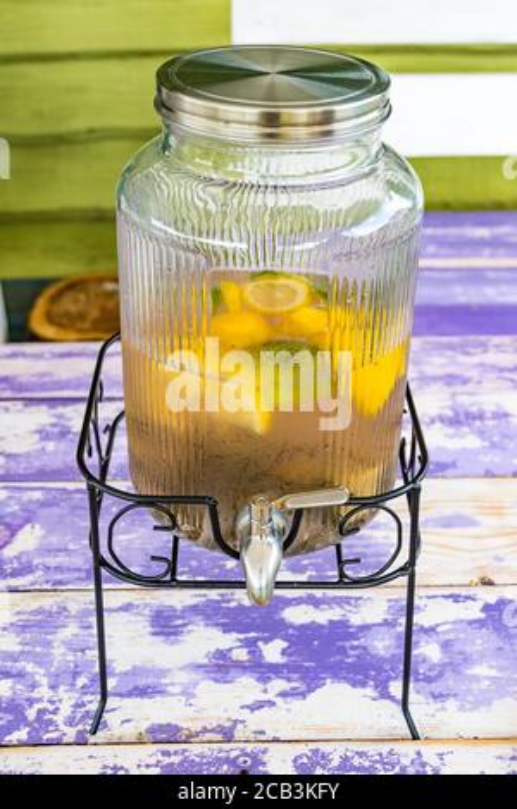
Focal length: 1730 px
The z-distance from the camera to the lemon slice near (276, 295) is 893 mm.
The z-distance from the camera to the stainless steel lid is 872 mm.
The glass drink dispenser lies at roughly 893 mm from the camera.
